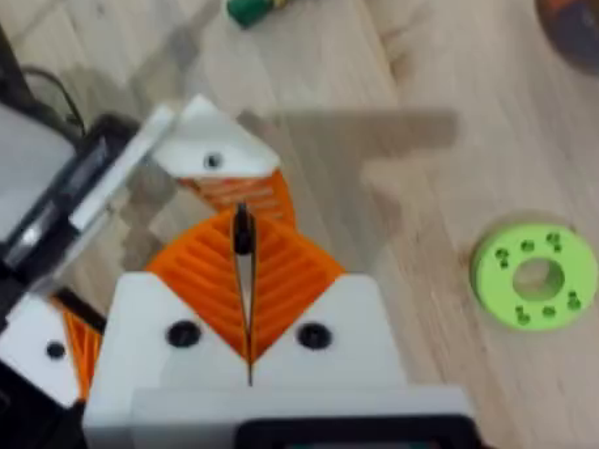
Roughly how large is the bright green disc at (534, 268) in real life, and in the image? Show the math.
True size ≈ 8.5 cm
Opposite edges: (534, 224), (534, 330)
Size in pixels = 330 - 224 = 106 px
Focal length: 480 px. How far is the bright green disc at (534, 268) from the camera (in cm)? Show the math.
Depth = focal length · true size / size in pixels = 480 · 8.5 / 106 = 38.5 cm
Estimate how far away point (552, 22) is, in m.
0.341
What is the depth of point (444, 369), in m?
0.413
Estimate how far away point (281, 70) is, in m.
0.388
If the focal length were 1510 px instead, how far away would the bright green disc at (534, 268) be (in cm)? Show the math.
Depth = focal length · true size / size in pixels = 1510 · 8.5 / 106 = 121.1 cm
